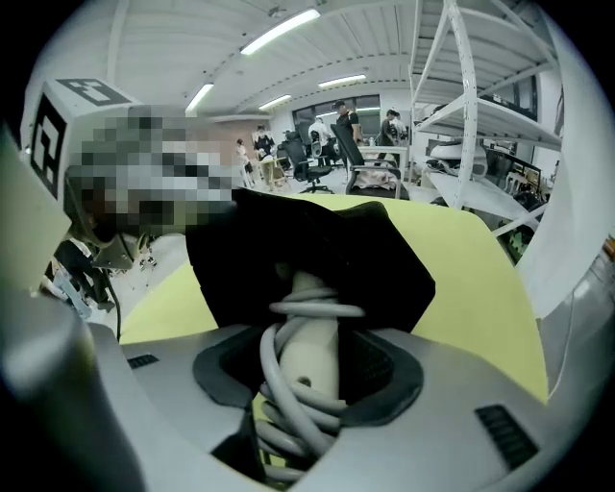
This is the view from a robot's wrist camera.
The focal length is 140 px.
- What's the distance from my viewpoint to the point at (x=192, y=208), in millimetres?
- around 80 mm
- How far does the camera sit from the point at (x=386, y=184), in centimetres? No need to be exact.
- around 107 cm
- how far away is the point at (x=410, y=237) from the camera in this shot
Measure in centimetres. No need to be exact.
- around 23 cm
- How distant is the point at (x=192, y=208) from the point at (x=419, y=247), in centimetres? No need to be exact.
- around 30 cm
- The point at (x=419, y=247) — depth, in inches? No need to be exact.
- around 8 in
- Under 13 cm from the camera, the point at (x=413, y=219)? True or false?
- false
